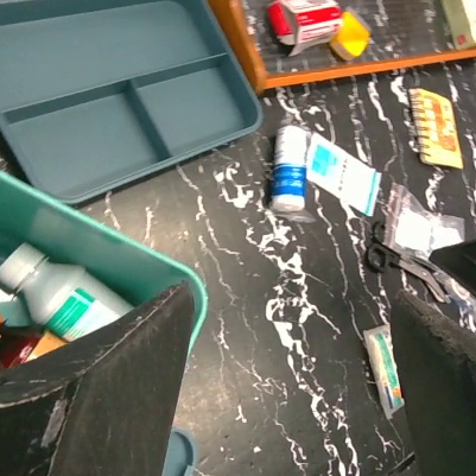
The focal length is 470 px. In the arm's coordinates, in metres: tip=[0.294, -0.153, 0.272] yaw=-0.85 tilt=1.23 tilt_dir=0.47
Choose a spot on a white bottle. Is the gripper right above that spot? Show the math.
White bottle: pixel (67, 299)
Going straight down, the gripper lands at: (94, 337)
Offset right in the image ≈ -0.030 m
Offset up in the image ≈ 0.020 m
Image right, in the arm's axes = (cos(yaw), sin(yaw)) = (cos(-0.85), sin(-0.85)) = (0.660, -0.751)
Image up, in the arm's axes = (-sin(yaw), cos(yaw)) = (0.751, 0.660)
Move = offset right × image right + offset up × image up = -0.030 × (0.660, -0.751) + 0.020 × (0.751, 0.660) = (-0.005, 0.036) m
Goal = tip + move = (0.294, -0.153) + (-0.005, 0.036) = (0.289, -0.117) m
Distance to move = √((-0.005)² + 0.036²) = 0.036 m
Lined up (within 0.02 m)? 0.036 ≥ 0.02, so no
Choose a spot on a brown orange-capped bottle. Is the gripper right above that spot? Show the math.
Brown orange-capped bottle: pixel (6, 347)
Going straight down, the gripper lands at: (94, 337)
Offset right in the image ≈ -0.060 m
Offset up in the image ≈ -0.011 m
Image right, in the arm's axes = (cos(yaw), sin(yaw)) = (cos(-0.85), sin(-0.85)) = (0.660, -0.751)
Image up, in the arm's axes = (-sin(yaw), cos(yaw)) = (0.751, 0.660)
Move = offset right × image right + offset up × image up = -0.060 × (0.660, -0.751) + (-0.011) × (0.751, 0.660) = (-0.048, 0.038) m
Goal = tip + move = (0.294, -0.153) + (-0.048, 0.038) = (0.246, -0.115) m
Distance to move = √((-0.048)² + 0.038²) = 0.061 m
Lined up (within 0.02 m)? 0.061 ≥ 0.02, so no
